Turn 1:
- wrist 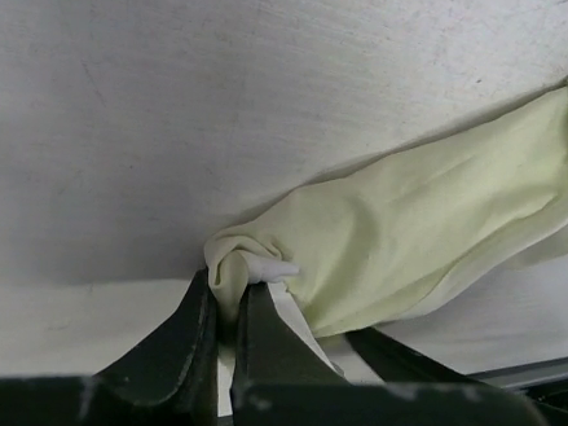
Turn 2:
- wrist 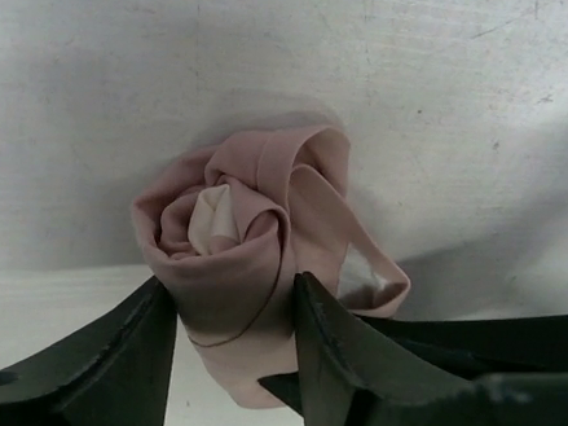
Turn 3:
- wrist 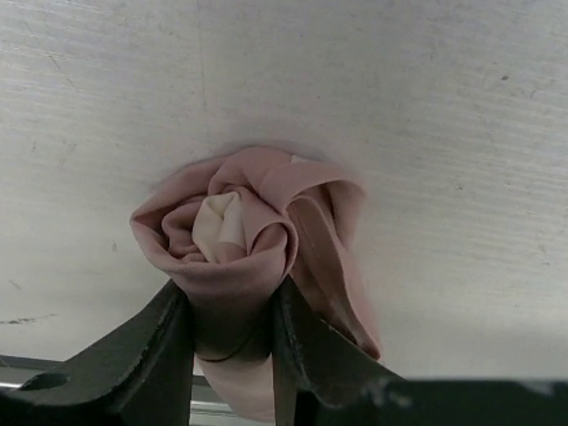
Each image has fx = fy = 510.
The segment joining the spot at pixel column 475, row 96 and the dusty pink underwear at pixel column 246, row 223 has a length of 0.061 m.
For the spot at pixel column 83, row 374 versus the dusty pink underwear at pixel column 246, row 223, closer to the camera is the spot at pixel column 83, row 374.
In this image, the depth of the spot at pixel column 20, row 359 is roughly 0.227 m.
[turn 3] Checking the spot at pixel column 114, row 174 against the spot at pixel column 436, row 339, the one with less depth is the spot at pixel column 114, row 174.
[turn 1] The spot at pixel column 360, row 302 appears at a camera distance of 0.163 m.
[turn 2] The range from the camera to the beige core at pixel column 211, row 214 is 0.129 m.
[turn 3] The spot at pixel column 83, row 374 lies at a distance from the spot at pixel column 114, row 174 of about 0.072 m.
